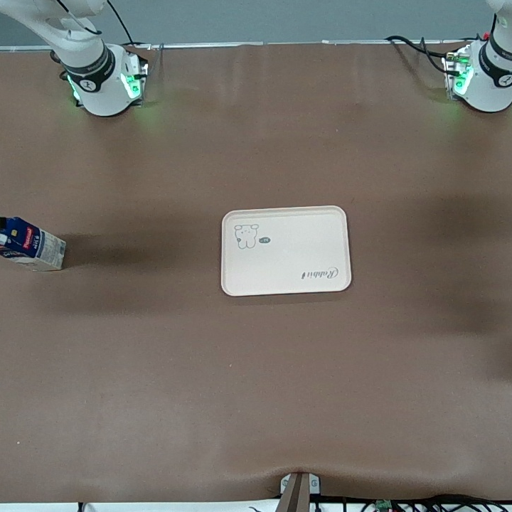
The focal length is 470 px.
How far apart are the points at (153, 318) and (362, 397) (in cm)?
50.4
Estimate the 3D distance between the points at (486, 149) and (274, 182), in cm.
56.1
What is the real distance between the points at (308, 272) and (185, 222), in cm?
33.4
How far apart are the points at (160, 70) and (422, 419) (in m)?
1.147
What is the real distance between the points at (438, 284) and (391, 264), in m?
0.117
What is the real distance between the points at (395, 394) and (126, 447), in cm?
58.2
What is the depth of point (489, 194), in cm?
118.1
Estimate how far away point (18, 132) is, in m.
1.273
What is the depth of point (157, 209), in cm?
119.2
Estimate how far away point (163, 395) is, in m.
1.024
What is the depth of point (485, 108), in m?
1.244
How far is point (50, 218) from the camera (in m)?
1.182
